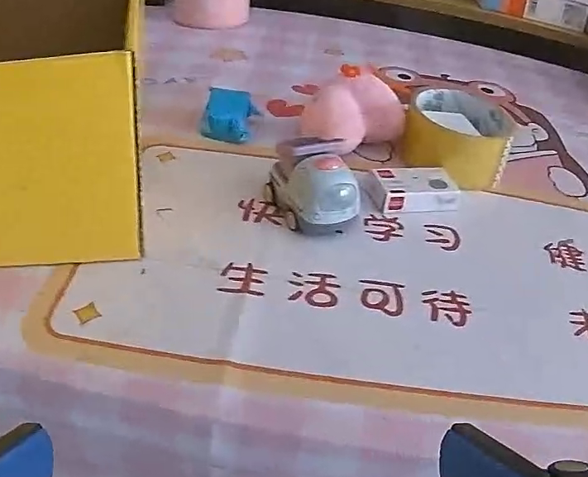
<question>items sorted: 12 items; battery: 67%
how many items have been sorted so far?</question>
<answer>12 items</answer>
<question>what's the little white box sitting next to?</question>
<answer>it's on the tablecloth next to the toy car, near the roll of tape.</answer>
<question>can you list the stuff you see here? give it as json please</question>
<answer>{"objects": ["yellow box", "toy car", "small white box", "roll of yellow tape", "pink plush-looking object", "crumpled blue object", "pink checked tablecloth"]}</answer>
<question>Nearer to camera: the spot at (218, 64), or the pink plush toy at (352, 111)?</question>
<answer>The pink plush toy at (352, 111)</answer>
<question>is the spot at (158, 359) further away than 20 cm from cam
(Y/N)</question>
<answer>Y</answer>
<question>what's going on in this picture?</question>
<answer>a small toy car, a pink plush-looking thing, a roll of yellow tape and a few other items sit on a table with a pink checked cloth printed with chinese characters, with a yellow box at the left.</answer>
